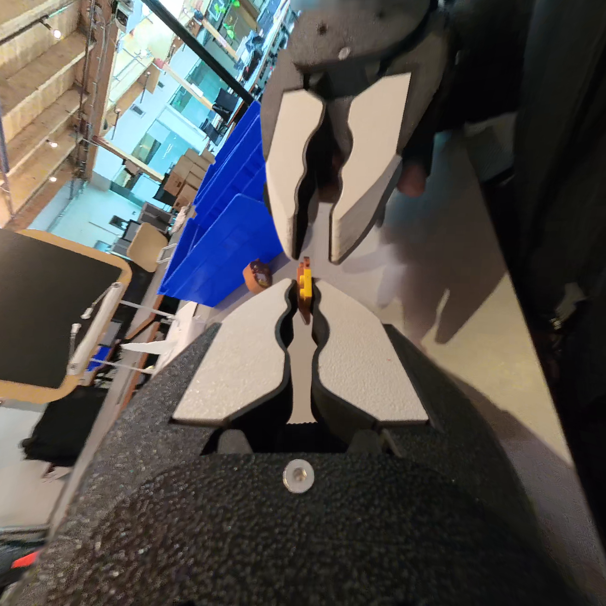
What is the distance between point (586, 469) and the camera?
0.103m

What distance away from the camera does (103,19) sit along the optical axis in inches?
172.28

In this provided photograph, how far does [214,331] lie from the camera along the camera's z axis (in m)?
0.090

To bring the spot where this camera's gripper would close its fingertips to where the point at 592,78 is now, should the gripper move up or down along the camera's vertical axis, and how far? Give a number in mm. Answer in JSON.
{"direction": "up", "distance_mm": 65}

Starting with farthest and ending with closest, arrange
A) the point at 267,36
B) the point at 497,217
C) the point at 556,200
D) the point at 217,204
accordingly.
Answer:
the point at 267,36
the point at 217,204
the point at 497,217
the point at 556,200

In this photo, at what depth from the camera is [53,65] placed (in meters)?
4.371

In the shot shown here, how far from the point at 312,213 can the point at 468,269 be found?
10.9 centimetres

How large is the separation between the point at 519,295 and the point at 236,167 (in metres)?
0.484

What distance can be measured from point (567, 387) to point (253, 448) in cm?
19.6

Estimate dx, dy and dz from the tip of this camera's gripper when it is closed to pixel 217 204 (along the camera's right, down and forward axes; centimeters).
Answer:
(-18.1, -19.8, 39.6)

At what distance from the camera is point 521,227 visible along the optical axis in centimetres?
14.5

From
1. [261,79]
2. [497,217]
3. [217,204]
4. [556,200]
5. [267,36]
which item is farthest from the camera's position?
[267,36]

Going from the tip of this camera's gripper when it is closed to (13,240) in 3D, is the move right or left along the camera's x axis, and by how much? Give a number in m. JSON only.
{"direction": "left", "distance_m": 0.624}

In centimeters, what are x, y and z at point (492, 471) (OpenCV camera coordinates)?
(4.0, 3.6, 5.4)

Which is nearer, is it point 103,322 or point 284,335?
point 284,335

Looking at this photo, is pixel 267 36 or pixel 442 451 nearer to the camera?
pixel 442 451

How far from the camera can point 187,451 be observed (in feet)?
0.185

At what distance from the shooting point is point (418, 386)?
7.2 cm

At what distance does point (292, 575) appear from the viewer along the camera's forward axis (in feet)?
0.125

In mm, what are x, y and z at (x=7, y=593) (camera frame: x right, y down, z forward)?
(-3244, 3185, 2790)

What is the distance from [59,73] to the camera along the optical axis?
14.469 ft

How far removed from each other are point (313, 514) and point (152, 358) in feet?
6.377

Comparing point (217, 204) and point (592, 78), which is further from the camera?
point (217, 204)

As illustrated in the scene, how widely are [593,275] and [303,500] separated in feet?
0.441

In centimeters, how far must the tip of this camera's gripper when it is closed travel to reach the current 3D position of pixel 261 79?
496.3

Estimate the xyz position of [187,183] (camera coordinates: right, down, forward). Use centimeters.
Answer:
(-115.6, -119.7, 254.7)

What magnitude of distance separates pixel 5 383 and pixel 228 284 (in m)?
0.471
